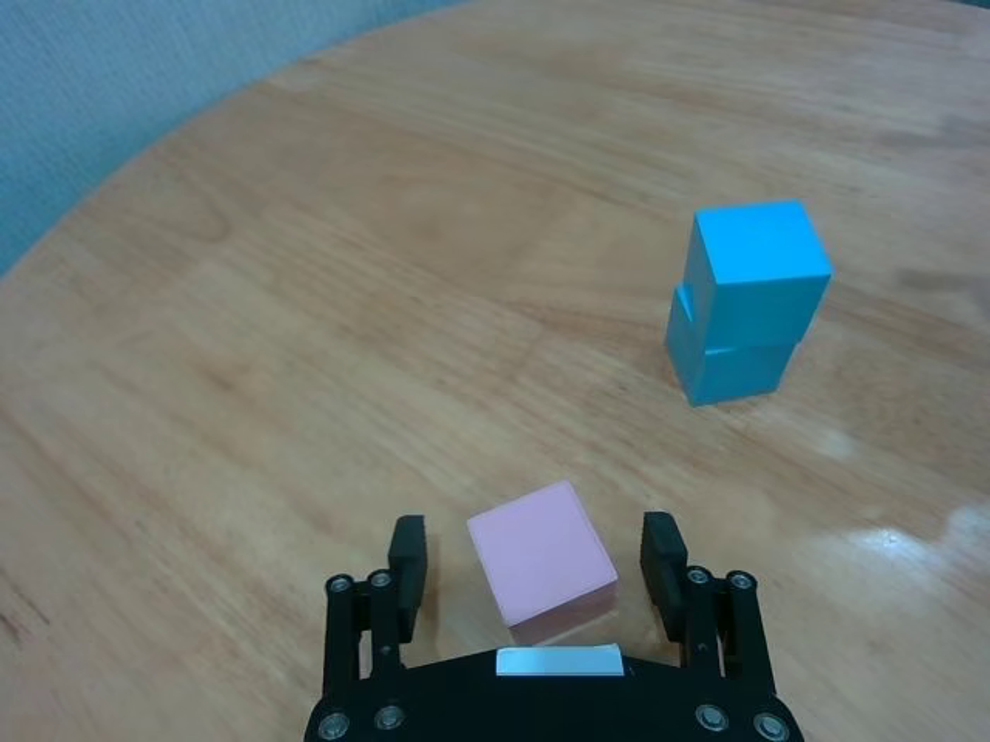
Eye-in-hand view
[INFO] the pink block at (542,574) width across (cm): 3.0
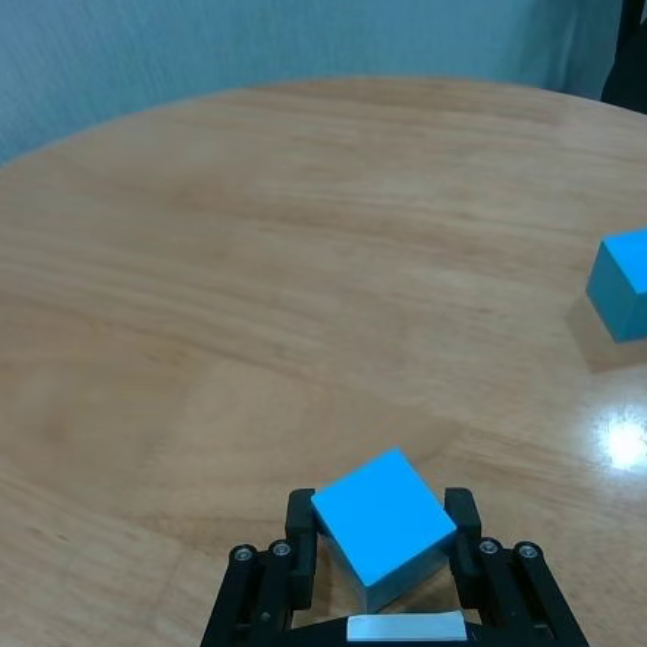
[INFO] the light blue block at (382,527) width across (cm): 3.0
